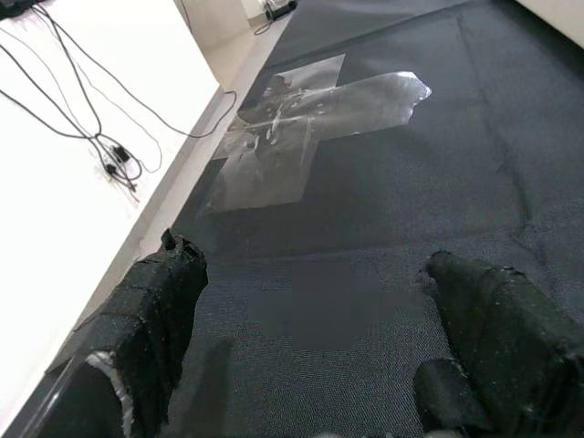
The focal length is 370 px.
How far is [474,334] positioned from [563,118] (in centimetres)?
16.6

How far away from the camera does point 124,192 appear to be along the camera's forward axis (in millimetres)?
1230

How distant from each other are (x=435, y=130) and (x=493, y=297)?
0.581 ft

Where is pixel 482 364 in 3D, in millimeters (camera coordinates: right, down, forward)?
(39, 31, 79)

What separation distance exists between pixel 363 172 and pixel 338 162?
25mm

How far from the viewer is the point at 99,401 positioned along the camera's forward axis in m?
0.058

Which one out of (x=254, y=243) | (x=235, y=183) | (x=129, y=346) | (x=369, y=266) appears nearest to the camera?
(x=129, y=346)

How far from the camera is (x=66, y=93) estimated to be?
1077 millimetres

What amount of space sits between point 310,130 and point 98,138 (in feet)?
3.574

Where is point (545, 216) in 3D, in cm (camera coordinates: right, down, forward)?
(10.2, -0.2, 15.3)

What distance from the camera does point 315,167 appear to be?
25.7cm

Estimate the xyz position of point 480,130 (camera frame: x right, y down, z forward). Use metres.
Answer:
(0.106, -0.052, 0.214)

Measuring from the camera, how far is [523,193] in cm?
16.8

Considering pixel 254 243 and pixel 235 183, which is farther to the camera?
pixel 235 183

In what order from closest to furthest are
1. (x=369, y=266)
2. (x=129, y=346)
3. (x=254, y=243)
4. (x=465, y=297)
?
(x=129, y=346)
(x=465, y=297)
(x=369, y=266)
(x=254, y=243)

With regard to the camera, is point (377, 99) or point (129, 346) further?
point (377, 99)

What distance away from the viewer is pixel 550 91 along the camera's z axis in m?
0.212

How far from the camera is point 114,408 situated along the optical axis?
60 mm

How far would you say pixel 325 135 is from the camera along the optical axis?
281 millimetres

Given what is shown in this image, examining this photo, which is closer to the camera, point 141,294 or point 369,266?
point 141,294

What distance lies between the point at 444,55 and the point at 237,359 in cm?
28.1

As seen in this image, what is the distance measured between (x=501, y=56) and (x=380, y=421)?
0.854 feet

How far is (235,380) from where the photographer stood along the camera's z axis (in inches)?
6.14
